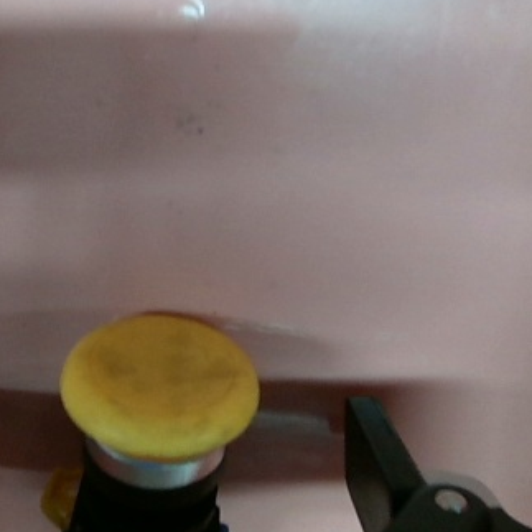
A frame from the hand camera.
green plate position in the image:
no green plate in view
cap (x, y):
(160, 387)
